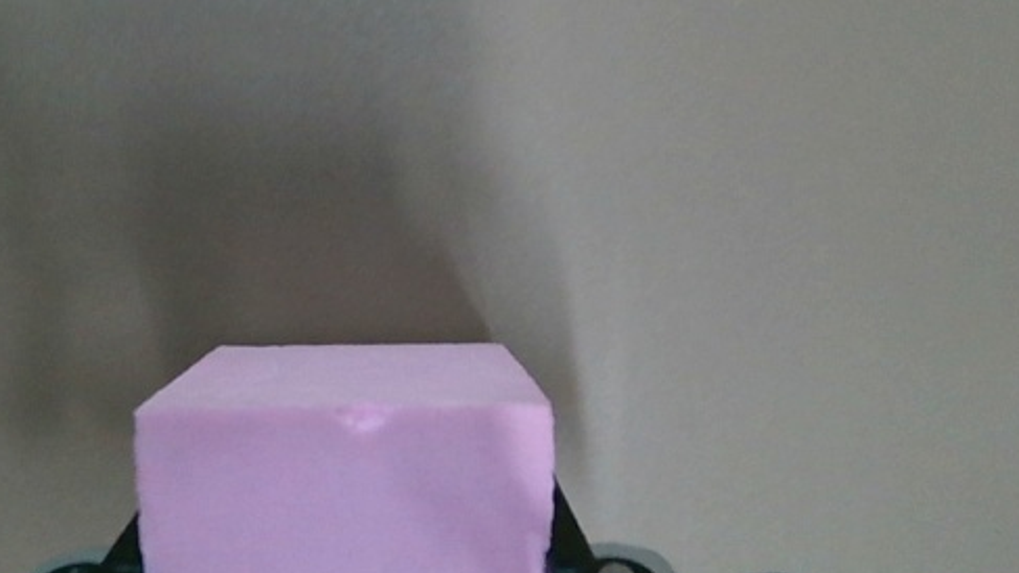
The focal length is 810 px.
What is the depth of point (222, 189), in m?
0.182
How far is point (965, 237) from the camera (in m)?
0.198
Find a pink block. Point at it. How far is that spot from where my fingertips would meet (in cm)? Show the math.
Where the fingertips would meet: pixel (361, 496), depth ≈ 16.4 cm
Pink block: pixel (348, 502), depth ≈ 11.7 cm
Forward = object depth - fingertip depth = 11.7 - 16.4 = -4.7 cm
Right of the fingertips ≈ 0.1 cm
Down from the fingertips ≈ -1.6 cm
Distance = sqrt(forward^2 + right^2 + down^2) = sqrt((-4.7)^2 + 0.1^2 + (-1.6)^2) = 5.0 cm
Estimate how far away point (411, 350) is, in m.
0.178
